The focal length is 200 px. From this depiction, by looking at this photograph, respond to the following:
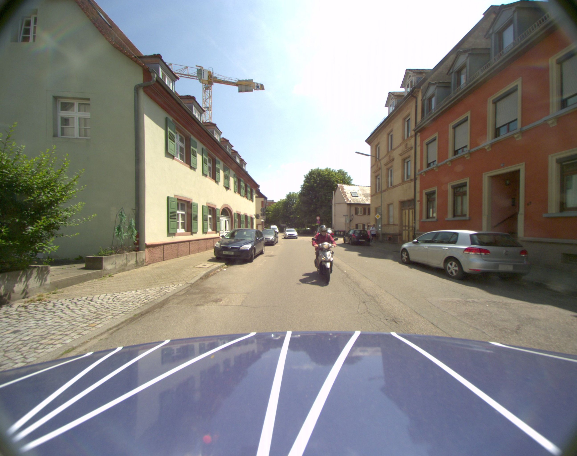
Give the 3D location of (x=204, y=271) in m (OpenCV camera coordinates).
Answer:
(-3.11, 1.50, 7.35)

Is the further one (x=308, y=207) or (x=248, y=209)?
(x=308, y=207)

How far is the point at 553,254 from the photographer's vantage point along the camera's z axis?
6.79 meters

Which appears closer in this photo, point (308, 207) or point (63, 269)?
point (63, 269)

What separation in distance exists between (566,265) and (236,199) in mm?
18402

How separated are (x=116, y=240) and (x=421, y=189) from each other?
54.6ft

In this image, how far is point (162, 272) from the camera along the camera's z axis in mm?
7089

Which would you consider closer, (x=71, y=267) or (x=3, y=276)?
(x=3, y=276)

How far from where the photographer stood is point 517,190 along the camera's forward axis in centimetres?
911

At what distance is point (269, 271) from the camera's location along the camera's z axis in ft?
25.5

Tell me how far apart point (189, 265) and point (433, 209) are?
14.4 meters

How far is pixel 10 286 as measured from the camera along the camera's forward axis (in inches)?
151

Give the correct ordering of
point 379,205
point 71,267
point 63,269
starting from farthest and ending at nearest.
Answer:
point 379,205
point 71,267
point 63,269

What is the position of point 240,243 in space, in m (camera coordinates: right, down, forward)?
(-2.28, 0.59, 9.36)

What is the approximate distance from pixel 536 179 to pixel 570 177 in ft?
2.62

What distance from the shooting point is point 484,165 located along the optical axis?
9281mm

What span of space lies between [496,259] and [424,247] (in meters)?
2.11

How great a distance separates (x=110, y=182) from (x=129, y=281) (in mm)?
3860

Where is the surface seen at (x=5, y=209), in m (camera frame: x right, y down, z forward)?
(-5.21, -0.37, 3.71)

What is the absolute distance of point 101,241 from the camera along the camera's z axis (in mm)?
7258

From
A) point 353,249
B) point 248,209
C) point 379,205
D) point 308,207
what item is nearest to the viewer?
point 353,249

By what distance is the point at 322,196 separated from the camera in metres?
45.2

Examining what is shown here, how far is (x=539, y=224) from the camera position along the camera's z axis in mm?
7232
